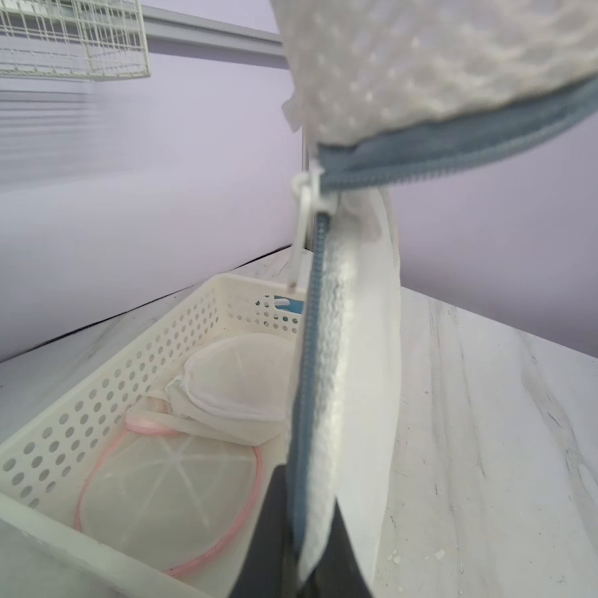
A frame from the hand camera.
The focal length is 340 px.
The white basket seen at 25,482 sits 0.29 m from the gripper's fingertips.
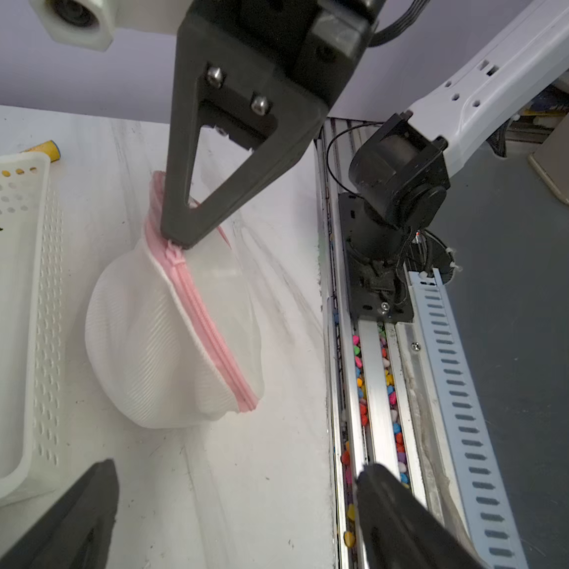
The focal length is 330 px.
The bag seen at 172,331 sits 0.08 m from the gripper's fingertips.
